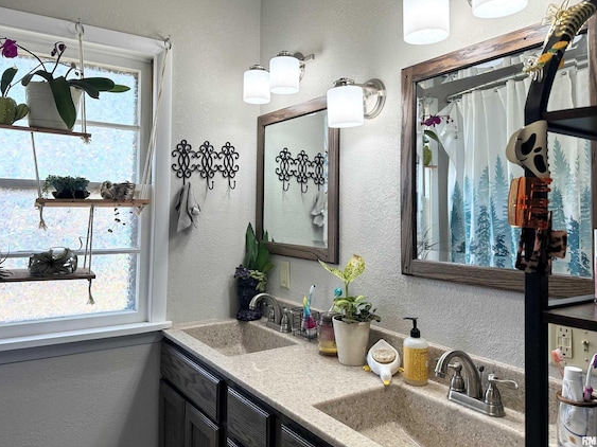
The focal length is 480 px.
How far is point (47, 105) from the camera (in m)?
1.816
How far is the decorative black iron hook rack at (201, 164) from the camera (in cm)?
232.6
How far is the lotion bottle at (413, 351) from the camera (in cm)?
147.6
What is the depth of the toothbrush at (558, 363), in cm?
114.1
